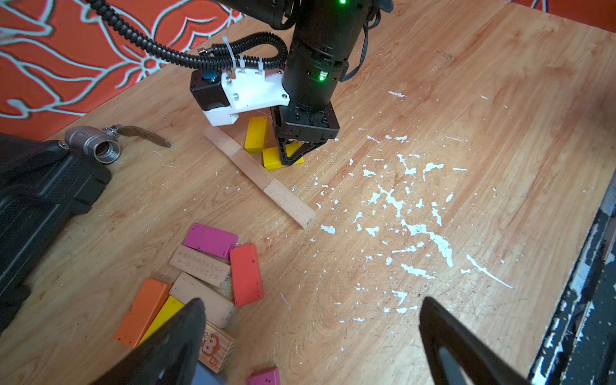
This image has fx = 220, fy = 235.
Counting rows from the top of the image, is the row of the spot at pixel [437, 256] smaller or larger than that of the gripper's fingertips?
The row number is smaller for the spot at pixel [437, 256].
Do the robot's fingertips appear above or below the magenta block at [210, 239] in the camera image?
The robot's fingertips appear below the magenta block at [210, 239] in the camera image.
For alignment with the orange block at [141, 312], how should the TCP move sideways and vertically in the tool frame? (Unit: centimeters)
It needs 19.0 cm left and 13.8 cm down.
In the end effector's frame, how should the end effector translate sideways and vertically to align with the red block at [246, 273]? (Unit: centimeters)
Move 7.5 cm left and 10.9 cm down.
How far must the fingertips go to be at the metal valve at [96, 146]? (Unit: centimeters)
roughly 40.6 cm
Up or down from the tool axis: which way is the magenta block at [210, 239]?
You'd move down.
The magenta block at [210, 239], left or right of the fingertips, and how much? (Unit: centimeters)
For the magenta block at [210, 239]: 12.8 cm left.
